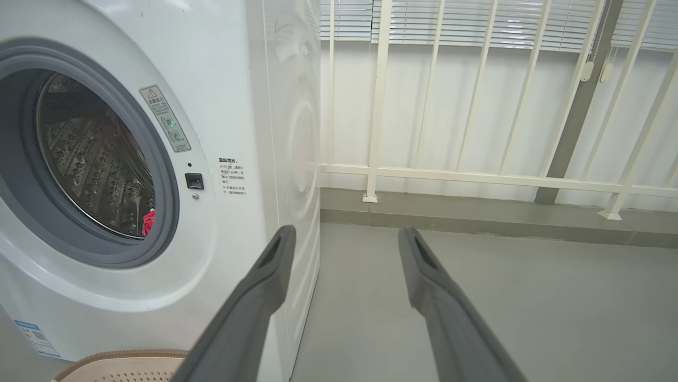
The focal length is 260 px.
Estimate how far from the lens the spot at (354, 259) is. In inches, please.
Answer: Roughly 39.3 inches.
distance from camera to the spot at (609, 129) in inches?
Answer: Roughly 46.7 inches.
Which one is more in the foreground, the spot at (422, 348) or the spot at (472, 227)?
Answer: The spot at (422, 348).
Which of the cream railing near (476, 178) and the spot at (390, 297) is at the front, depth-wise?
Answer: The spot at (390, 297).
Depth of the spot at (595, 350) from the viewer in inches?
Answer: Roughly 25.5 inches.
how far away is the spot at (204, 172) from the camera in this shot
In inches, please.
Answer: Roughly 13.4 inches.
